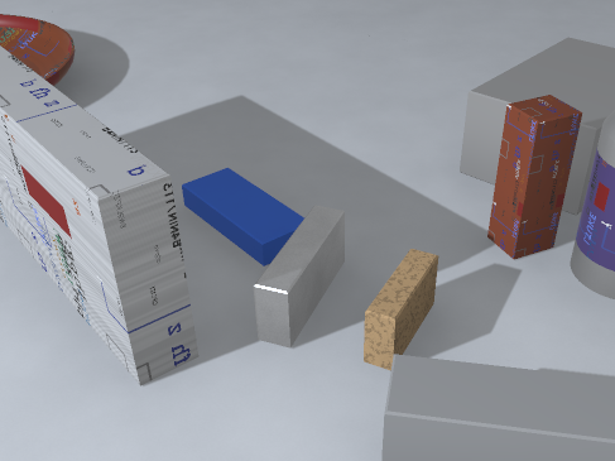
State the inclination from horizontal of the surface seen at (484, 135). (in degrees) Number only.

90

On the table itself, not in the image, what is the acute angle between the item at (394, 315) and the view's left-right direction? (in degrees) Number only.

62

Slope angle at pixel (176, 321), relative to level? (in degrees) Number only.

90

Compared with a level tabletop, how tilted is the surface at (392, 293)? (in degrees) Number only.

0

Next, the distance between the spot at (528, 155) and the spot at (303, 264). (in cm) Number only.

11.5

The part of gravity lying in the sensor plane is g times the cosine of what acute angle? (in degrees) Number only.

33

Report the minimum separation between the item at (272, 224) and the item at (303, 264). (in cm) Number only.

0.9

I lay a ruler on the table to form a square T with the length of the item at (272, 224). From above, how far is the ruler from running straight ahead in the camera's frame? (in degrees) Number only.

52

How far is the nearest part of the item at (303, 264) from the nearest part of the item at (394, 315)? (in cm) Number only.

3.2

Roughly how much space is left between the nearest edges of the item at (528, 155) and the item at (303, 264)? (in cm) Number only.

7.8

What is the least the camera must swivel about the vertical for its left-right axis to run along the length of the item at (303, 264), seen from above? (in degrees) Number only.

68

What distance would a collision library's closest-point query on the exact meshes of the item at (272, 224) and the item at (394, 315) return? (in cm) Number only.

6.4

